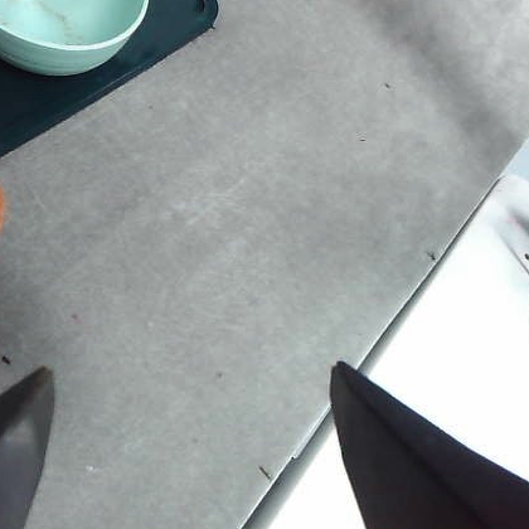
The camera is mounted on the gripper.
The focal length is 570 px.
How far must you still advance to be level with the mint-green bowl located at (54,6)?
Answer: approximately 327 mm
Does the mint-green bowl sit on the left-hand side of the gripper in this picture?
Answer: yep
